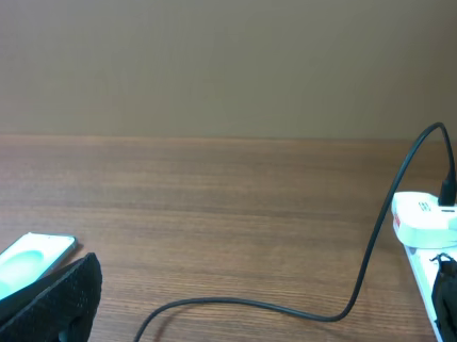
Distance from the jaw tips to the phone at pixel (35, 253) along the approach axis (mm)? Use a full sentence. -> In the pointing direction, the distance still to close between the jaws and the phone at pixel (35, 253) is 209mm.
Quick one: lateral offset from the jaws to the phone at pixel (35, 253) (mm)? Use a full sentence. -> Lining my fingers up with the phone at pixel (35, 253) takes a sideways move of 247mm to the left.
